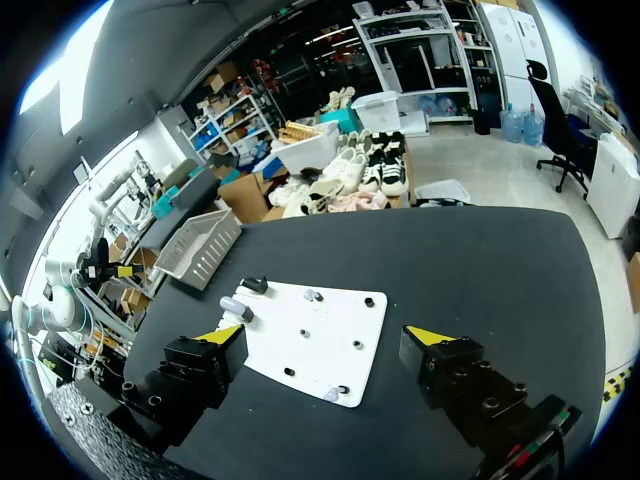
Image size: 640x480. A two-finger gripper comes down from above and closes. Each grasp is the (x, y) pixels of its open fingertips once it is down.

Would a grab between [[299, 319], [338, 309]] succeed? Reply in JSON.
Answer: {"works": false, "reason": "misses"}

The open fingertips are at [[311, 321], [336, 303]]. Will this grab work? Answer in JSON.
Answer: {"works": false, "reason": "misses"}

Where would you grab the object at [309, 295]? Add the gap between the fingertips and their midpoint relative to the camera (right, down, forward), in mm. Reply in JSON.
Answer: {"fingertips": [[298, 305], [336, 294]], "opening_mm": 61, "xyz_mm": [-11, 72, 307]}

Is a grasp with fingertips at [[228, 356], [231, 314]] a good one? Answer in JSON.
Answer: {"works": false, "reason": "finger_hits_object"}

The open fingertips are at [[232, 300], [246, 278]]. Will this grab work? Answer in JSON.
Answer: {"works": false, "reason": "finger_hits_object"}

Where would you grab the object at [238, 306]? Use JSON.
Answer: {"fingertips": [[235, 323], [246, 301]]}

